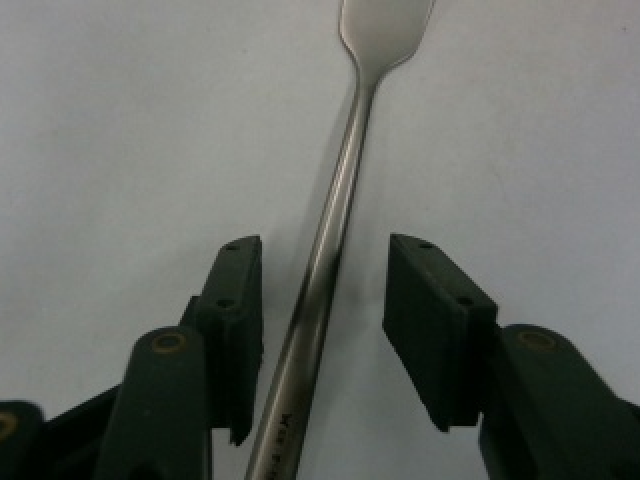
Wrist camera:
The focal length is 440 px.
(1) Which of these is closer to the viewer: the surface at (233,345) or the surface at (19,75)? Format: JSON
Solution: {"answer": "surface at (233,345)"}
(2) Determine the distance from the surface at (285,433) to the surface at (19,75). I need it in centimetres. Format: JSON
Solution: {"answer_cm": 12}
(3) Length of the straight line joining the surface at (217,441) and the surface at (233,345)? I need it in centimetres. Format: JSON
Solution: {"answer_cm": 5}
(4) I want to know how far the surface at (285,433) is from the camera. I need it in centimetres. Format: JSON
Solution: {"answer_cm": 11}
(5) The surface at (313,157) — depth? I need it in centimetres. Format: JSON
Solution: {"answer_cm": 12}
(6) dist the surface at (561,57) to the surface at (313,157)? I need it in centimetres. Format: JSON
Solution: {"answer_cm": 7}
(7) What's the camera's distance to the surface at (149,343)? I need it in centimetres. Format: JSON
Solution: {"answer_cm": 6}
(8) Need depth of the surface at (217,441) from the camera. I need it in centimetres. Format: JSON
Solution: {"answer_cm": 10}
